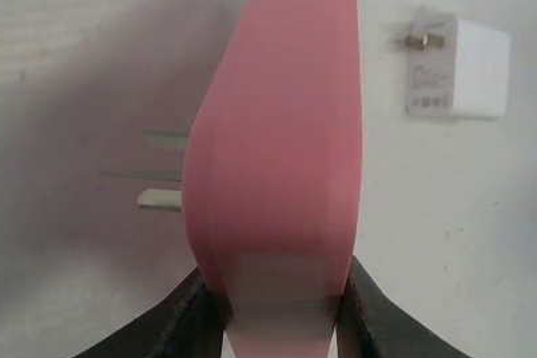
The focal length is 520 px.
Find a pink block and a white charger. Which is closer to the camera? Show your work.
Pink block: pixel (274, 146), depth ≈ 8.6 cm
White charger: pixel (458, 66), depth ≈ 27.1 cm
Compare the depths: 8.6 < 27.1
Answer: pink block
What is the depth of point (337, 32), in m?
0.117
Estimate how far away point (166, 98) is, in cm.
19.8
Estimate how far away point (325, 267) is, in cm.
9.5
